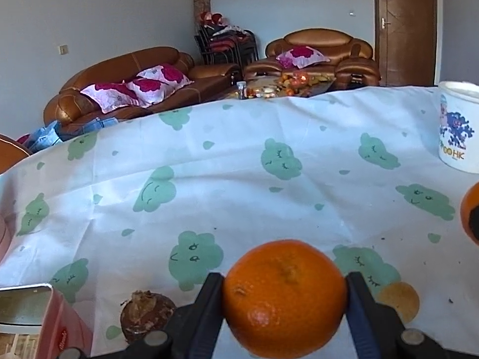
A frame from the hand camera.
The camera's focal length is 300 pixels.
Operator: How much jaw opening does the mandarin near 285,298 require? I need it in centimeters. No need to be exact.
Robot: 4 centimeters.
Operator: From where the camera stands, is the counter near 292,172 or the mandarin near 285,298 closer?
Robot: The mandarin.
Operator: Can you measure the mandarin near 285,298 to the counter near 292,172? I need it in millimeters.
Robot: 249 millimeters.
